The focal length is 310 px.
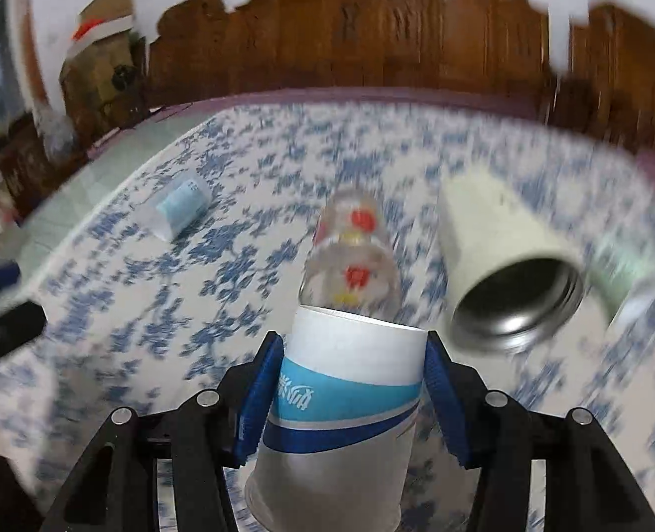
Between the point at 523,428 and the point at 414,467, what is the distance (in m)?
0.12

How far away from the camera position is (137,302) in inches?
10.20

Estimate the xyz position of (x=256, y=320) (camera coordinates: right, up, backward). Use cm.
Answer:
(-5.6, -4.2, -23.4)

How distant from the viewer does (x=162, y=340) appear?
226mm

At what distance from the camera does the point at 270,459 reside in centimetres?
9.3

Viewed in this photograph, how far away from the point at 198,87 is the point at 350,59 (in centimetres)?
87.3

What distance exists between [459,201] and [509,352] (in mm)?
117

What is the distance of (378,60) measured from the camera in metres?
1.03

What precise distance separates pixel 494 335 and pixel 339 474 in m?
0.15

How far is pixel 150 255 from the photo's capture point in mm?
307

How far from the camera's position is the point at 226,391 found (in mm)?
83

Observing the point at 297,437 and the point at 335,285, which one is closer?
the point at 297,437

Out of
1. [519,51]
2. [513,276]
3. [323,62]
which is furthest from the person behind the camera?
[323,62]

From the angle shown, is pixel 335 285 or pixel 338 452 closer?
pixel 338 452

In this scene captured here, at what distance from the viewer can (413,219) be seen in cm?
30.0

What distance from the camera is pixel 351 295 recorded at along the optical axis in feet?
0.77

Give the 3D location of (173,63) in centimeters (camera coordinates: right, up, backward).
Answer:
(-93.0, 116.9, -133.5)

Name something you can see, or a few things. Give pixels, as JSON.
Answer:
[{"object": "green-white tube", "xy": [617, 271]}]
